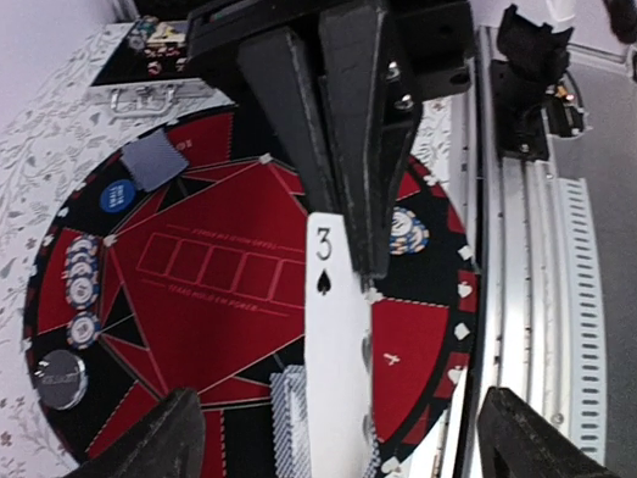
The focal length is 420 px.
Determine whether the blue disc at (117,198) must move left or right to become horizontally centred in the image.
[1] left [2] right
2
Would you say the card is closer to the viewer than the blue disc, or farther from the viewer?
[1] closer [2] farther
1
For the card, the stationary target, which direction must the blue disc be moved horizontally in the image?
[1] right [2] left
1
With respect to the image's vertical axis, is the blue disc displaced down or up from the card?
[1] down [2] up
2
